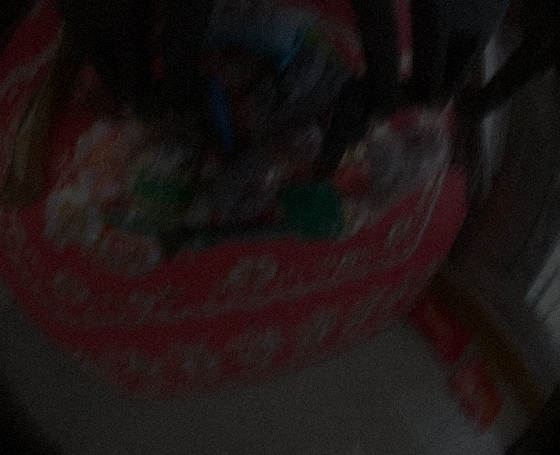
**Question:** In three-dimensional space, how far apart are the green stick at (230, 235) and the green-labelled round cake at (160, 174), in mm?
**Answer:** Just about 54 millimeters.

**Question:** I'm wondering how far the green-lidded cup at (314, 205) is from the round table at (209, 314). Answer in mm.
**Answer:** About 166 millimeters apart.

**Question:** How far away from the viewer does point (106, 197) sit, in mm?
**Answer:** About 115 millimeters.

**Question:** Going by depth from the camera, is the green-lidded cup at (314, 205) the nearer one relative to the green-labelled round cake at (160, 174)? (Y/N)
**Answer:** N

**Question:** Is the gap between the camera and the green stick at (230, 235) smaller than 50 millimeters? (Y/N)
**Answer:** N

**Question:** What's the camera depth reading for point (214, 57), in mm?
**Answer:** It's 100 millimeters away.

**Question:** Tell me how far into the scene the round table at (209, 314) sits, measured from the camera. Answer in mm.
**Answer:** The round table at (209, 314) sits about 213 millimeters away.

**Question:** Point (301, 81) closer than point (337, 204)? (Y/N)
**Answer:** Y

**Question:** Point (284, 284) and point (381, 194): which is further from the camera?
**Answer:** Point (284, 284) is the farther one.

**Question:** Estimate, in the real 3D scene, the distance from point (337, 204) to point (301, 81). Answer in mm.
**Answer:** Around 88 millimeters, point to point.

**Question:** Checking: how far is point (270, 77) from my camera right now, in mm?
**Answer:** The camera is 109 millimeters from point (270, 77).

